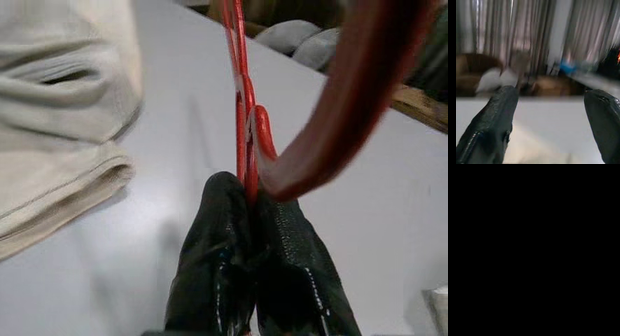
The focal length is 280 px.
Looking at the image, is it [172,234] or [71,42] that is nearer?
[172,234]

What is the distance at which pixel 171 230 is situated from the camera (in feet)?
0.722

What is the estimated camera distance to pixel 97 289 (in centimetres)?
17.5

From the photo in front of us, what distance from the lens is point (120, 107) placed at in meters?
0.299

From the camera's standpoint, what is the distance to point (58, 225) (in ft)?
0.652

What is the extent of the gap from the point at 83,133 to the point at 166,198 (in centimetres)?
10.4

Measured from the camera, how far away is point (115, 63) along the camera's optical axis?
0.906 ft

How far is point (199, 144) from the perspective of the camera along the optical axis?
1.000ft

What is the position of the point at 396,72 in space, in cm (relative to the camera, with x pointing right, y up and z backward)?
(2.5, 1.3, -4.1)

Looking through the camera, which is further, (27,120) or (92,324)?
(27,120)

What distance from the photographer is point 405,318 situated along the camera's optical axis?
8.65 inches

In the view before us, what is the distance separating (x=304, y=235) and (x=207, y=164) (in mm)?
225

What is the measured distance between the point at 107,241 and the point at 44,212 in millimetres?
50

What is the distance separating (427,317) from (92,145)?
0.315 metres

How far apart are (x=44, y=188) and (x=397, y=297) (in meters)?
0.293

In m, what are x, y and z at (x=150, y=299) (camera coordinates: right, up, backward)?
(-0.045, -0.085, -0.179)

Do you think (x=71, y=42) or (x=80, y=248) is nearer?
(x=80, y=248)

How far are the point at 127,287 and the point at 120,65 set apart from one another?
0.209 metres

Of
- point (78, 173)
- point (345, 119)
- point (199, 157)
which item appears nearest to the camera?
point (345, 119)

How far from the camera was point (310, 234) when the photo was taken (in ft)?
0.215

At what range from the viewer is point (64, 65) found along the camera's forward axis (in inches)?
10.35

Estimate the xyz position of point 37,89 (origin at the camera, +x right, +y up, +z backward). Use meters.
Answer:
(-0.165, 0.068, -0.253)

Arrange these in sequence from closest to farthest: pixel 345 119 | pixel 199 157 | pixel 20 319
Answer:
pixel 345 119 < pixel 20 319 < pixel 199 157
